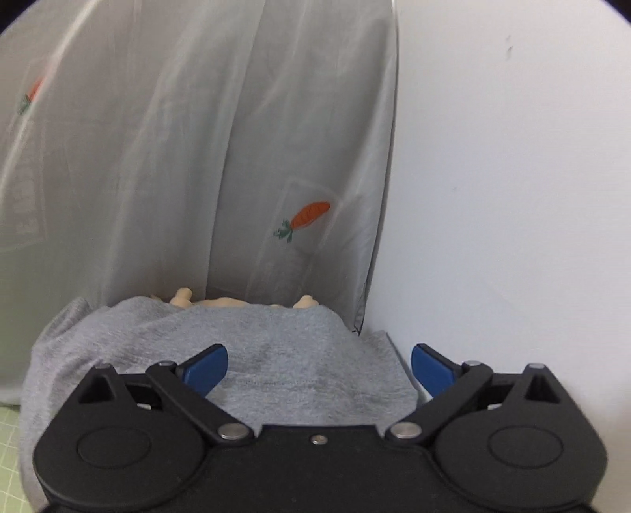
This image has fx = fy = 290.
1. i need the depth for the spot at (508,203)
5.8 in.
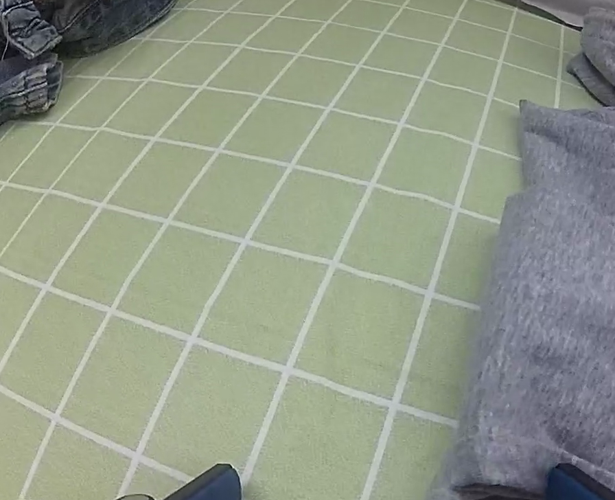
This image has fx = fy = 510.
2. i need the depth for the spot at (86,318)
7.5 in.
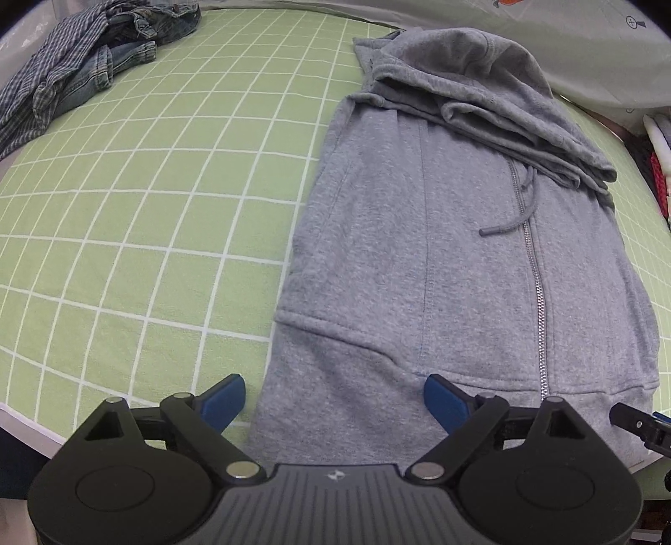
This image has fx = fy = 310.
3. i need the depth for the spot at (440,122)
10.1 in.
